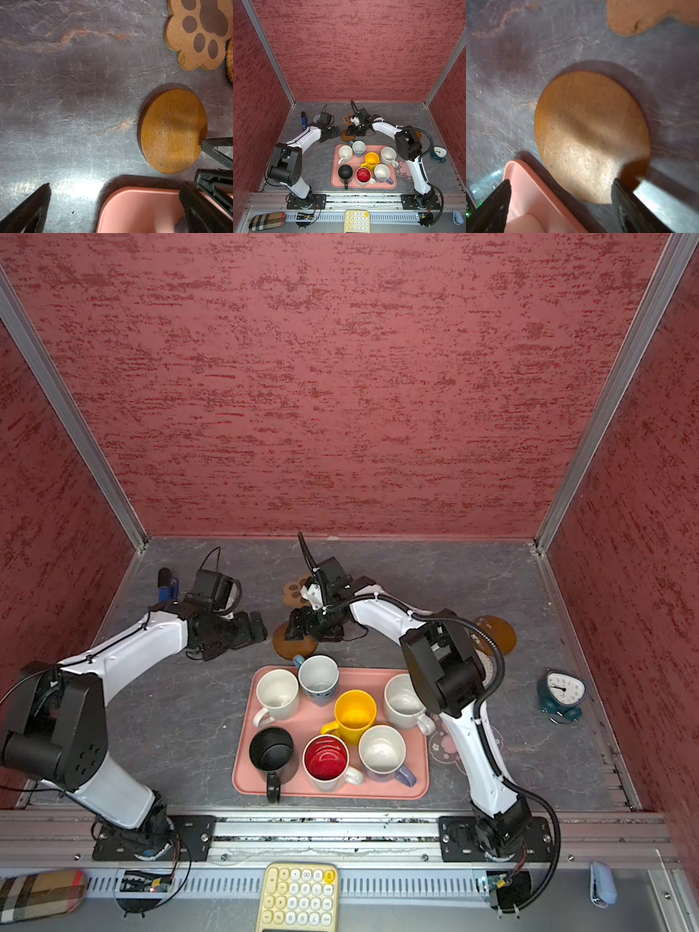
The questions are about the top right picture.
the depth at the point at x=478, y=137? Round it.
0.25 m
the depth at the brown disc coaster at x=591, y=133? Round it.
0.11 m
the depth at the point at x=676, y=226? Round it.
0.11 m
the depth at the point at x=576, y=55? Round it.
0.12 m
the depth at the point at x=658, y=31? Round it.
0.09 m
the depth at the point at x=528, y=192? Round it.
0.18 m
